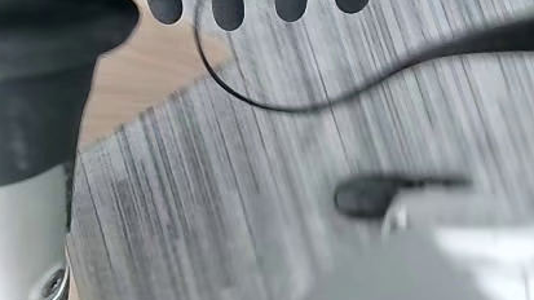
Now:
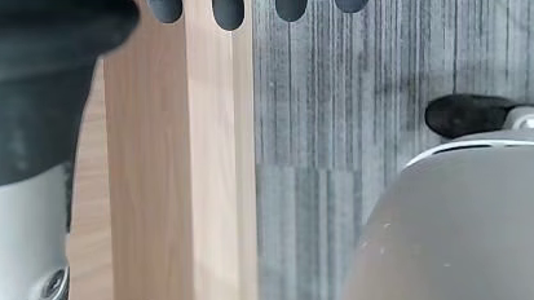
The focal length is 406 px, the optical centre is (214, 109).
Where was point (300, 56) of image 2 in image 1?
[115, 233]
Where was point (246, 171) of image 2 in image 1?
out of view
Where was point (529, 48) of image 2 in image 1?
[291, 199]
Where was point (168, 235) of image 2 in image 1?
out of view
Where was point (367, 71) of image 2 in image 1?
[178, 238]
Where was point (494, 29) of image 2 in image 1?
[263, 186]
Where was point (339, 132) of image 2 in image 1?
out of view
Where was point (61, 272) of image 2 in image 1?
on the gripper
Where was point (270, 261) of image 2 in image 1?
out of view
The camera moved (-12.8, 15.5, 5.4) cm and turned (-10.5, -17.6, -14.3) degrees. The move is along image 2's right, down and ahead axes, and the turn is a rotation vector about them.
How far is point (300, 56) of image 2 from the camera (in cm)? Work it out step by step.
Same point in image 1: (115, 233)
Lens distortion: small
Without the rotation = (115, 233) rotated by (10.5, 17.6, 14.3) degrees = (225, 141)
Disparity in y = 141 - 56 = 85 px
Pixels from centre = 141 - 109 = 32 px
Depth = (focal length * move down - pixels from centre * move ahead) / disparity = (406 * 15.5 - 32 * 5.4) / 85 = (6293 - 172.8) / 85 = 6120.2 / 85 = 72.0 cm
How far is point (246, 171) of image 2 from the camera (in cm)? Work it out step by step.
Same point in image 1: out of view, so can't triangulate
Estimated depth ≈ 74.2 cm
